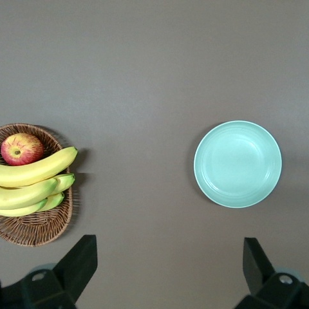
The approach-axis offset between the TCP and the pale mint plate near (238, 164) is 421 mm.
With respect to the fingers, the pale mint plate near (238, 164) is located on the right.
